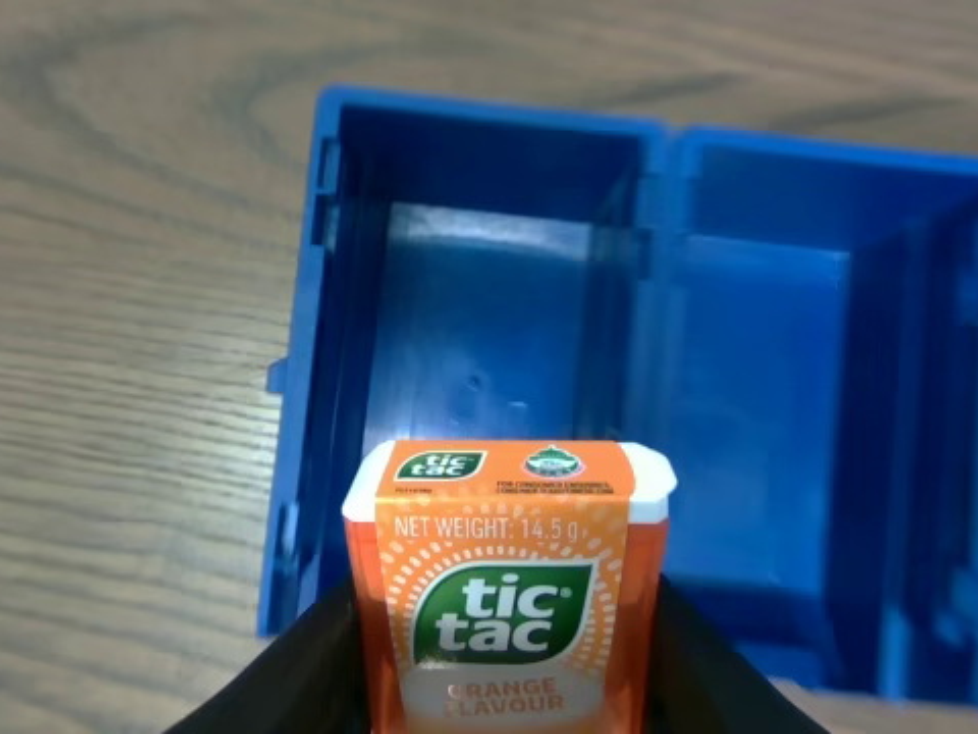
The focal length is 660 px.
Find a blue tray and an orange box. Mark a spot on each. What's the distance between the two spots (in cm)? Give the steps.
Blue tray: at (840, 317), depth ≈ 26.2 cm
Orange box: at (504, 531), depth ≈ 7.3 cm
Gap in the image plane ≈ 14.3 cm
Depth gap = 26.2 - 7.3 = 18.9 cm
Straight-line distance = √(gap in the image plane² + depth gap²) = √(14.3² + 18.9²) = 23.7 cm
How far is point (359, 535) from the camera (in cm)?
7.4
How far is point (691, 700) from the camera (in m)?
0.066
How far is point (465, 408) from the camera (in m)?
0.260
